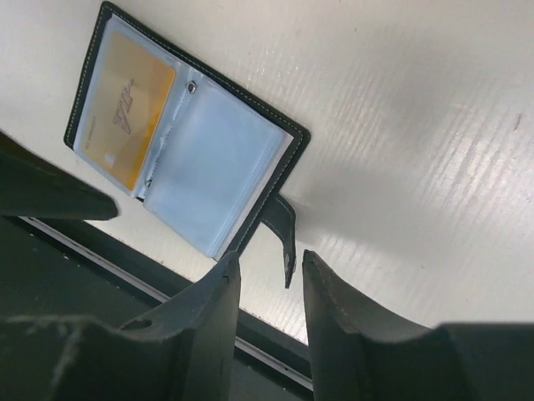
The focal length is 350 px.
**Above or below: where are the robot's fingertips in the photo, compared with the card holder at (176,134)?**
The robot's fingertips appear below the card holder at (176,134) in the photo.

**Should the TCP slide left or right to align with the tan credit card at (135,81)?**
Hmm, left.

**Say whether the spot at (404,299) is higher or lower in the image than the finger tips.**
The spot at (404,299) is lower in the image.

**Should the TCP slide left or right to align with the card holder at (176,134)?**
Hmm, left.

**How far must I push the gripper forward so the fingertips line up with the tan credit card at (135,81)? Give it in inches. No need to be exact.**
Looks like 4in.

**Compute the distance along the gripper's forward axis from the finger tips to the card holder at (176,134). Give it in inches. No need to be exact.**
It's 3in.

